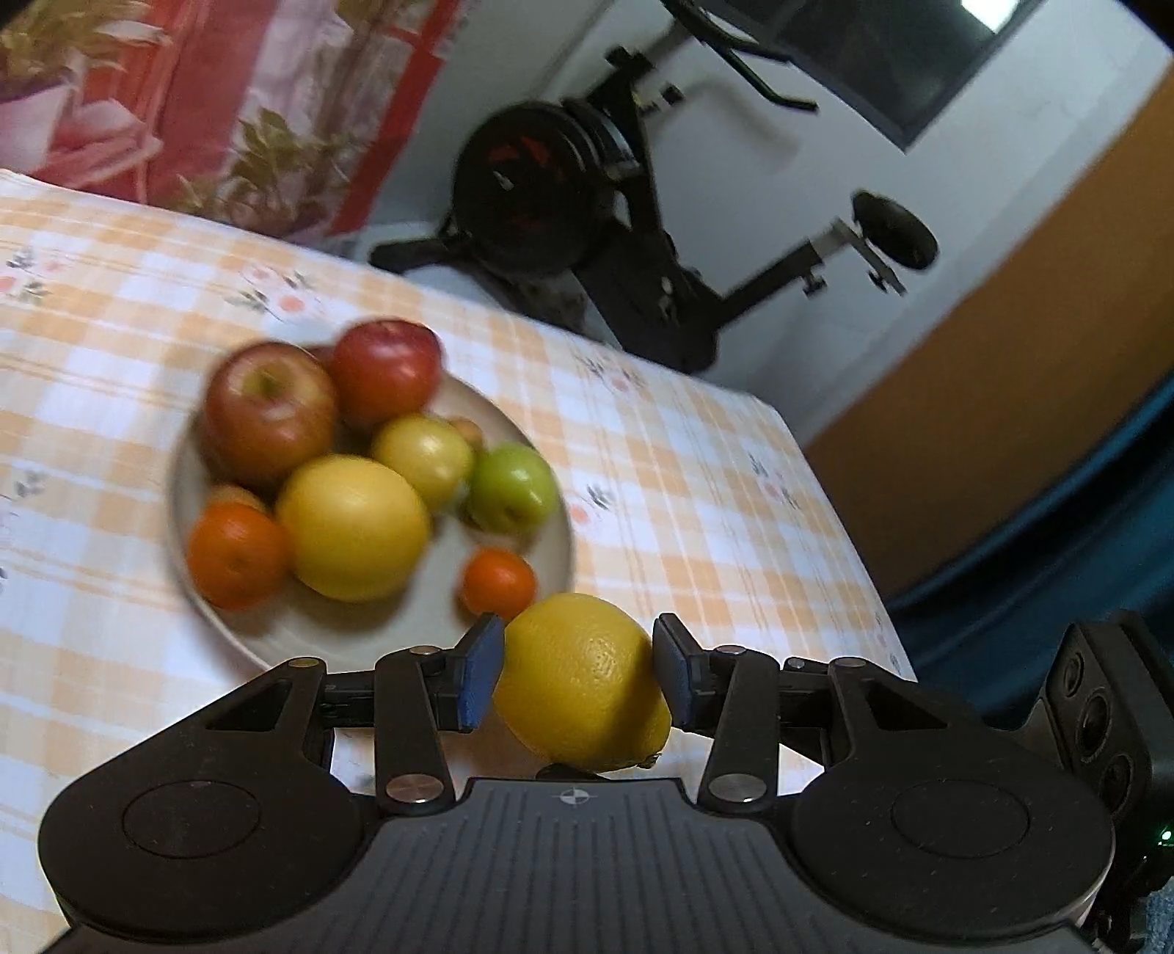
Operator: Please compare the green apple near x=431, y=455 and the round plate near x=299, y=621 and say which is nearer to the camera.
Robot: The round plate
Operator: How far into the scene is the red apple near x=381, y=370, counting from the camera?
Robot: ~0.235 m
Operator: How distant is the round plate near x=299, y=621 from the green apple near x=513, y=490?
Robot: ~0.116 m
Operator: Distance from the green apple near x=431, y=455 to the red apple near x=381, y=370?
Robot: ~0.046 m
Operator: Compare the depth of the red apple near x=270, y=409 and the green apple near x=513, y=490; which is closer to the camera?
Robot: The red apple
